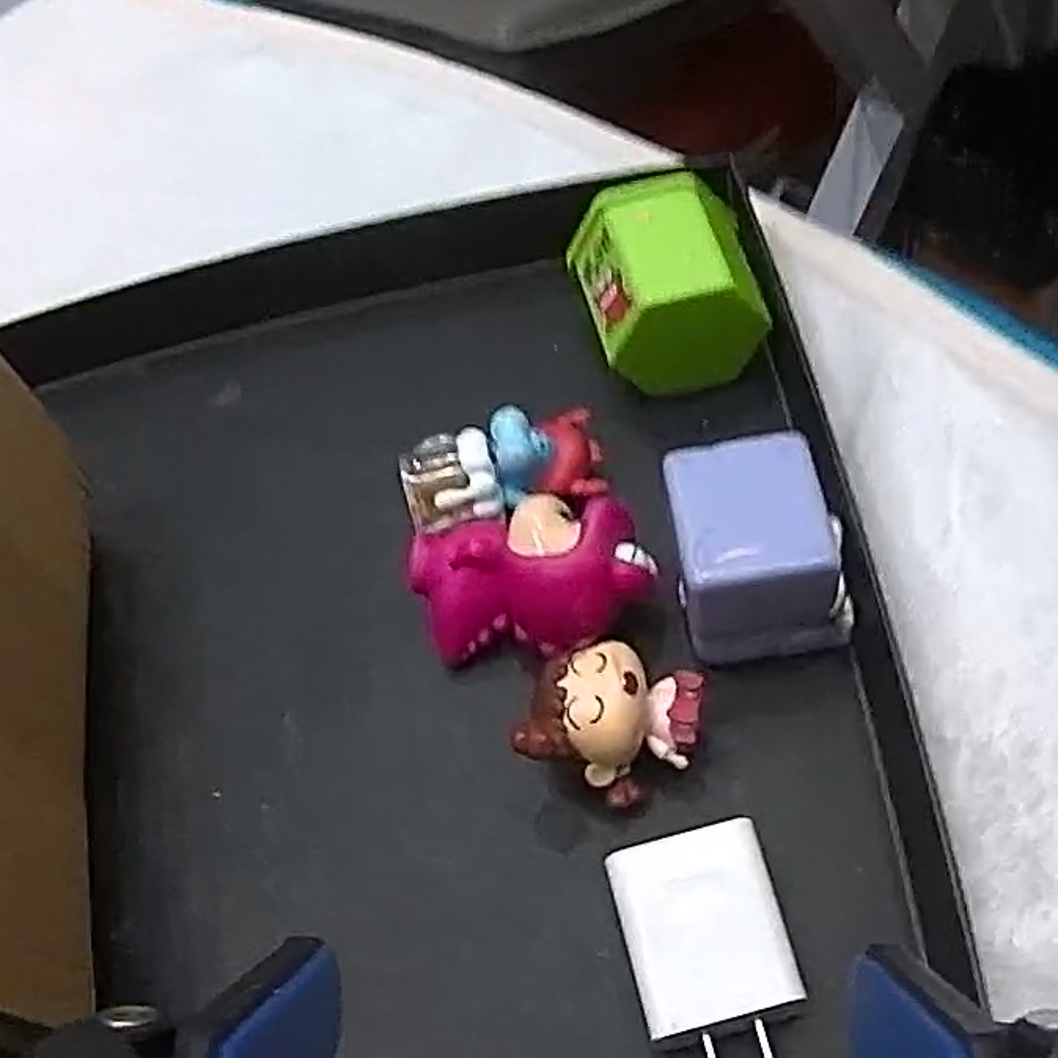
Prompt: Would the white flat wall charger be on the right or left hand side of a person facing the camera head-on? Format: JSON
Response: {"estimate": "left"}

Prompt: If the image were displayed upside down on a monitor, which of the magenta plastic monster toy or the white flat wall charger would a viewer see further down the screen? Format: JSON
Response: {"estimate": "the magenta plastic monster toy"}

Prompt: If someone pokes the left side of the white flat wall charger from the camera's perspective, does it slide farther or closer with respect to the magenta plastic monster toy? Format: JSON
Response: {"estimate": "farther"}

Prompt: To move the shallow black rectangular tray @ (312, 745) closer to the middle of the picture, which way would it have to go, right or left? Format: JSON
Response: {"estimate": "right"}

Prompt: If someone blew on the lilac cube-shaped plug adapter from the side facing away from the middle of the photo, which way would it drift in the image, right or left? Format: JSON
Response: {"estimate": "left"}

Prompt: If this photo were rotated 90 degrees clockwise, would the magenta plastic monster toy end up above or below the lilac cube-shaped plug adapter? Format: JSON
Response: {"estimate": "above"}

